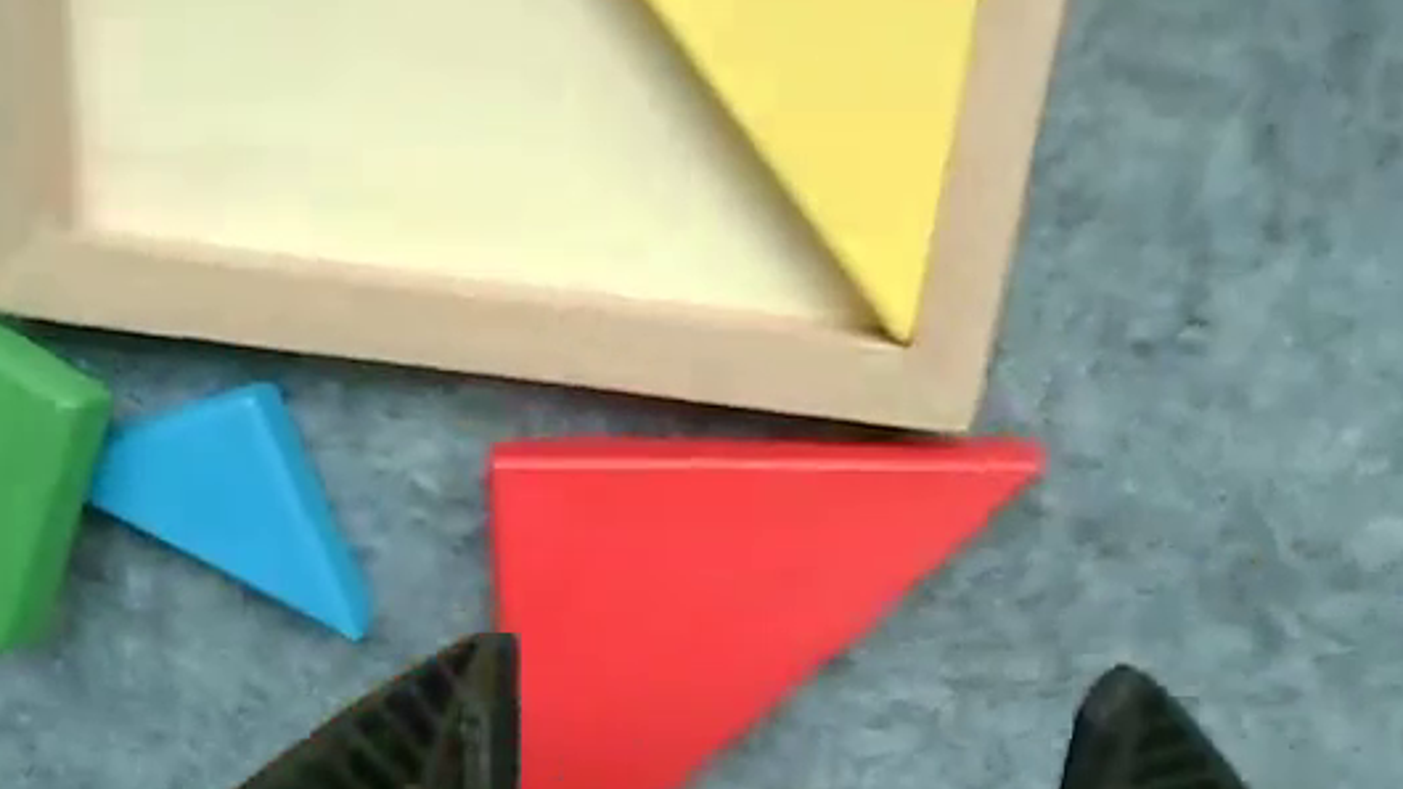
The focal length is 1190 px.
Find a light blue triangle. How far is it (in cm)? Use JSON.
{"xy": [213, 475], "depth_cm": 14.9}
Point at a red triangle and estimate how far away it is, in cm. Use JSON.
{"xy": [678, 581], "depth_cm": 14.8}
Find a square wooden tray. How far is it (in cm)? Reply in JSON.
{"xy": [366, 112], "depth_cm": 14.0}
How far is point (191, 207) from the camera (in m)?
0.142
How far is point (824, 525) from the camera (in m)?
0.145
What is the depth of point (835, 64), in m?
0.129
